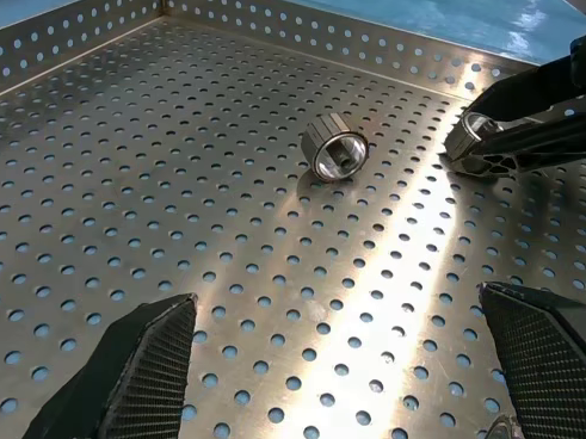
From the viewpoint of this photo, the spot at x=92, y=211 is 26 centimeters away.
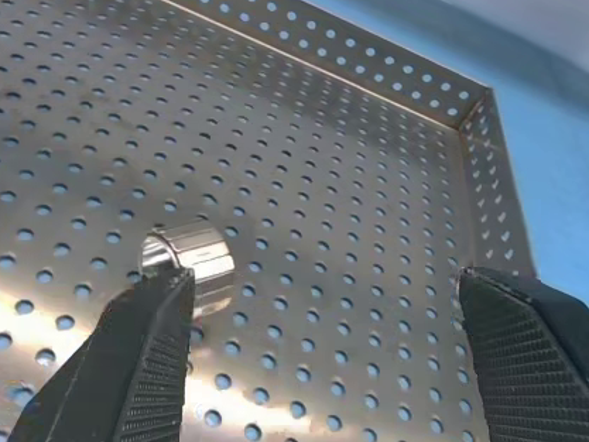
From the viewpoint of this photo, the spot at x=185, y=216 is 25 centimeters away.
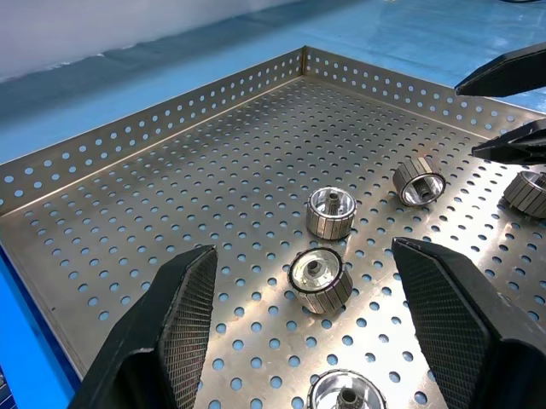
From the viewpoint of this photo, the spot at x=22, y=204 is 29 centimeters away.
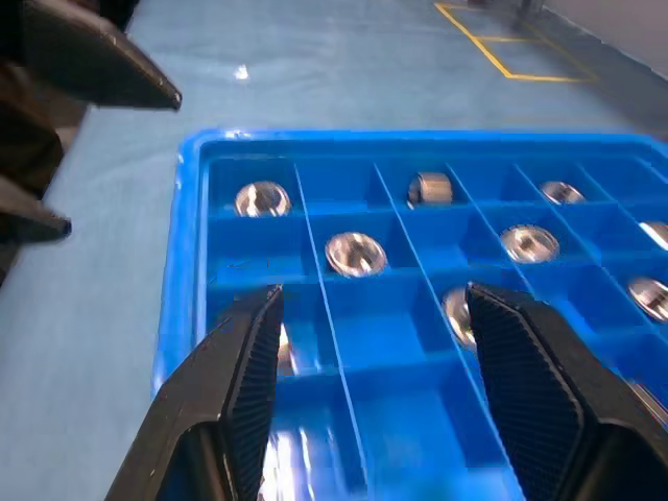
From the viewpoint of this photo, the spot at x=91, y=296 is 23 centimeters away.
